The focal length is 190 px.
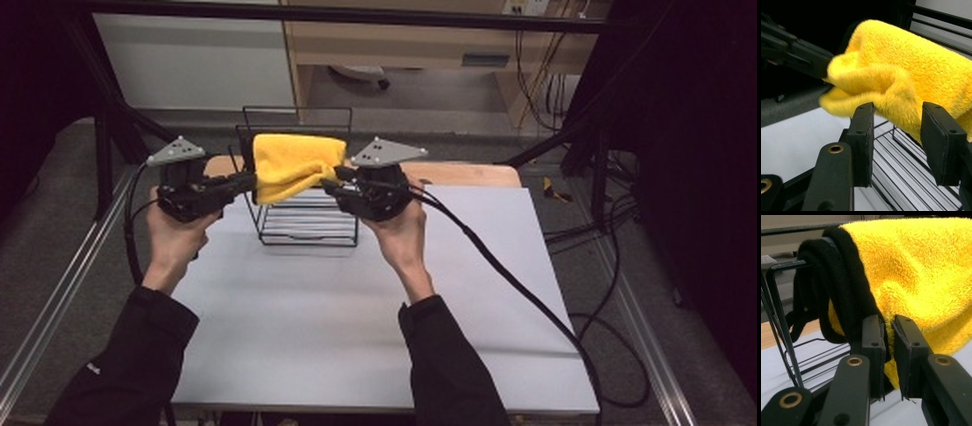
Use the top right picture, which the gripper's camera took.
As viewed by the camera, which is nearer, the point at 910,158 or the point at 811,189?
the point at 811,189

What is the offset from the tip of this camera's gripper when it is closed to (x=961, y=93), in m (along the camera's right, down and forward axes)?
(0.046, -0.015, 0.012)

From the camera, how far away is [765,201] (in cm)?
5.1

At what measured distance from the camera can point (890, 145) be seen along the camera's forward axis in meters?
0.427

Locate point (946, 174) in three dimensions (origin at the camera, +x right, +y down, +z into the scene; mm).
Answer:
(32, 28, 75)

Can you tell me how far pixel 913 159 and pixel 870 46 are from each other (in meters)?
0.297

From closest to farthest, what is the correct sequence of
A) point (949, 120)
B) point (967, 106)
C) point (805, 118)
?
1. point (949, 120)
2. point (967, 106)
3. point (805, 118)

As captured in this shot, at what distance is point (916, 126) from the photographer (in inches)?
4.99

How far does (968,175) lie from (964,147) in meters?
0.010

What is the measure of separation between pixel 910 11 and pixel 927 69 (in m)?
1.305

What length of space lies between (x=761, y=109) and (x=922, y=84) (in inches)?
63.74

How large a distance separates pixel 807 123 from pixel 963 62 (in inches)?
16.46

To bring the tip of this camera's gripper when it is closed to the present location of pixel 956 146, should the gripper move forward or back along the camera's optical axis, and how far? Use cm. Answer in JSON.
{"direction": "back", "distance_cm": 4.1}

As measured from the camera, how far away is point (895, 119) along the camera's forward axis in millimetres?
130

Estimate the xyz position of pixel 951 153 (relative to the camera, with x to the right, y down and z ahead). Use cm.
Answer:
(3.3, 1.8, 7.1)

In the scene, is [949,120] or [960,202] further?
[960,202]

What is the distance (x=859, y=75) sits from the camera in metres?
0.157

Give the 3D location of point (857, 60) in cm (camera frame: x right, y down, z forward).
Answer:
(-0.8, -4.1, 17.3)

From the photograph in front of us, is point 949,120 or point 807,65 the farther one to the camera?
point 807,65

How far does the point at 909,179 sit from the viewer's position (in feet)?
1.176

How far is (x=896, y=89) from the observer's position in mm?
132

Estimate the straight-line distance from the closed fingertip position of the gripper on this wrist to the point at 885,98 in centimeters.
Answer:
2.7

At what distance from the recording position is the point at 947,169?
74 mm

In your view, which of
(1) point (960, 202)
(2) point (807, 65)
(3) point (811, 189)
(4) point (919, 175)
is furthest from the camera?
(4) point (919, 175)

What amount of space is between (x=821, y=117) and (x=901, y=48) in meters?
0.385

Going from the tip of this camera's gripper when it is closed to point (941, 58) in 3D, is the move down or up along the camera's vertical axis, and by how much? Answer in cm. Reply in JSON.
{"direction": "up", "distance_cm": 4.2}

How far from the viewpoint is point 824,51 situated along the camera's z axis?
0.202 meters
